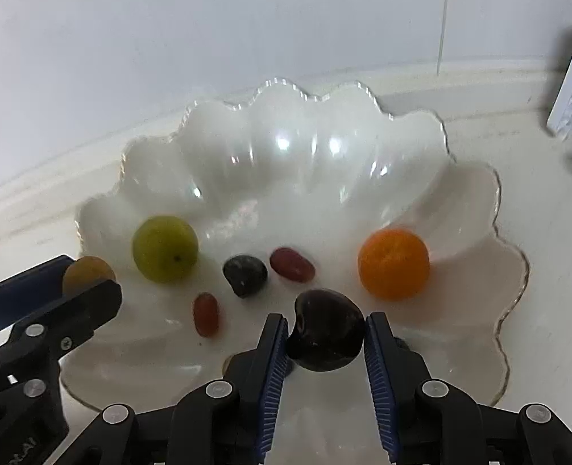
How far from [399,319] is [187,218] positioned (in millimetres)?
176

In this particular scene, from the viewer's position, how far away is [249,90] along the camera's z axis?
0.277 m

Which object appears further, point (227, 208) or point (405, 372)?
point (227, 208)

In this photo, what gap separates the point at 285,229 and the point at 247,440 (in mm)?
201

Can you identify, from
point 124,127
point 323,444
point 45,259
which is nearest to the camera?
point 323,444

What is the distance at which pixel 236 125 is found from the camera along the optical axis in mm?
268

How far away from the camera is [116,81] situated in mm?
245

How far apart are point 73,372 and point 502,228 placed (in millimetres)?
312

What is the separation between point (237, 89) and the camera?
27.5 cm

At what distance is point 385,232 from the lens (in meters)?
0.206

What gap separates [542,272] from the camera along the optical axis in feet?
0.686

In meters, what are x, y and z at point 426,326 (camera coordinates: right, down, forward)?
(0.082, 0.056, 0.191)

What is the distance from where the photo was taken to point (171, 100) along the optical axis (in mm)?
272

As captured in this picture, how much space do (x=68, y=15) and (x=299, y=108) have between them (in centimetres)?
20.2

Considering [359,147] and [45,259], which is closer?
[359,147]

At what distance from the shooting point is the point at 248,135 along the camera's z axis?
0.271 metres

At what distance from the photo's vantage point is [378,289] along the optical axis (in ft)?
0.669

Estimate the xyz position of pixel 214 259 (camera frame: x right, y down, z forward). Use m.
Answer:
(-0.054, 0.020, 0.258)

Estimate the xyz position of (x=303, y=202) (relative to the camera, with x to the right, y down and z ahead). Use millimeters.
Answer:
(13, -23, 271)

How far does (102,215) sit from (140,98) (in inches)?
4.08

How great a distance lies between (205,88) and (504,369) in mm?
282

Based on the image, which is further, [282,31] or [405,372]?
[282,31]

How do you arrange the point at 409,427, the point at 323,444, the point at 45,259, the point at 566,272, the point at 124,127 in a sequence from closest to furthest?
the point at 409,427 < the point at 323,444 < the point at 566,272 < the point at 124,127 < the point at 45,259
